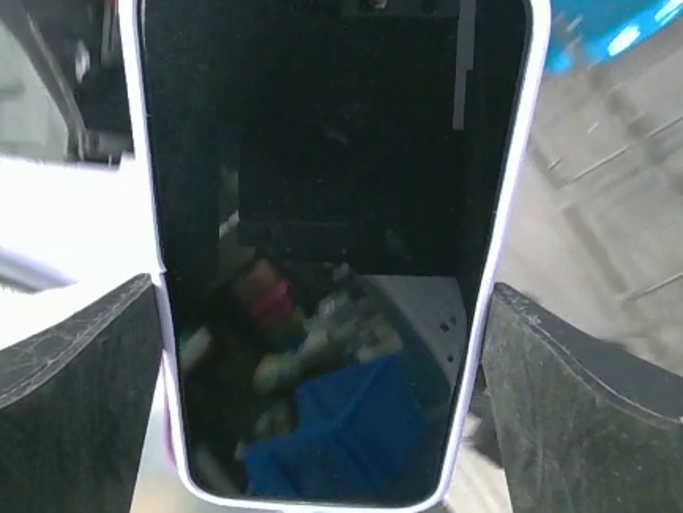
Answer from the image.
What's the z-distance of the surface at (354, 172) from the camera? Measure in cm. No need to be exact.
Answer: 13 centimeters
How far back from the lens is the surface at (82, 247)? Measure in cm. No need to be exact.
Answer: 82 centimeters
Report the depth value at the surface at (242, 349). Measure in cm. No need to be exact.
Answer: 15 centimeters
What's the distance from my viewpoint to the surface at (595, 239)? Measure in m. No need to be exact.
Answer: 0.48 meters
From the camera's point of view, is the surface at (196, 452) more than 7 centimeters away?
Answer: Yes
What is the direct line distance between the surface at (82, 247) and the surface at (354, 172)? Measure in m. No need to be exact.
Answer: 0.77 meters
